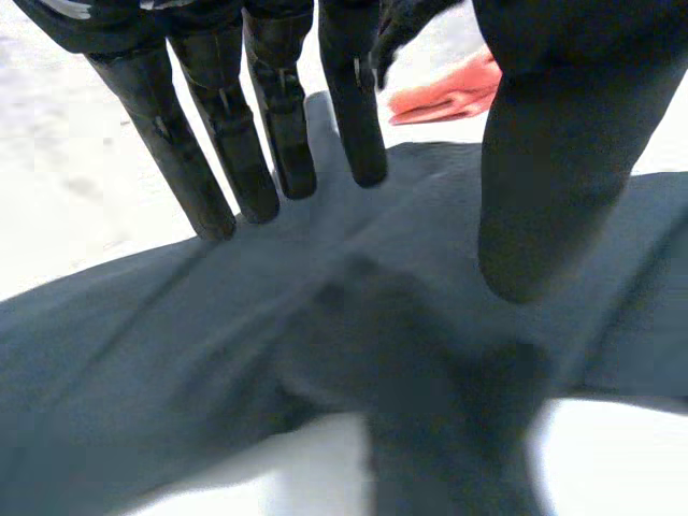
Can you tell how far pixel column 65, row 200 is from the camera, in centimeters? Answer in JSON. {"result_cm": 64.5}
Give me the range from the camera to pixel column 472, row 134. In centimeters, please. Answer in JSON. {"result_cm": 54.8}
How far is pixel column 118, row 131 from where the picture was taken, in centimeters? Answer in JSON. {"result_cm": 67.9}
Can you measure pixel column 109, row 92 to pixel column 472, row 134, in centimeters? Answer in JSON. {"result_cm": 56.0}
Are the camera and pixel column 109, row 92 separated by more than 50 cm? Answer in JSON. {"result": true}
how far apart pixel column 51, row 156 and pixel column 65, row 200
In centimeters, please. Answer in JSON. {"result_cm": 6.7}
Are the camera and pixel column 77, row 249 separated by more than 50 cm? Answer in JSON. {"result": true}
